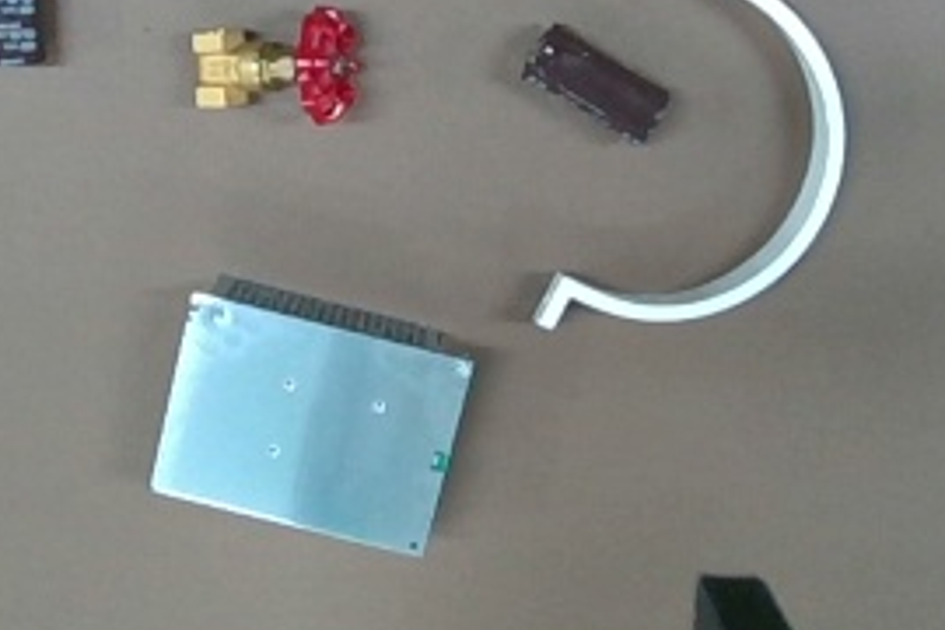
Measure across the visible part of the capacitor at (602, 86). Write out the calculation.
Physical span ≈ 6.6 cm
Edges: (532, 46), (662, 121)
Span in the image = sqrt((662 - 532)^2 + (121 - 46)^2) = 150 px
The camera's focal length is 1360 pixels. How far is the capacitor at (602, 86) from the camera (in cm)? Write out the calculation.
Depth = focal length * physical span / span in the image = 1360 * 6.6 / 150 = 59.8 cm
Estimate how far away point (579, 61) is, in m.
0.60
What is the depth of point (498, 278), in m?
0.64
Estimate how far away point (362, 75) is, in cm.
62.9
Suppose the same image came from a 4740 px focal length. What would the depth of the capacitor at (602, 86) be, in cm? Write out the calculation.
Depth = focal length * physical span / span in the image = 4740 * 6.6 / 150 = 208.6 cm
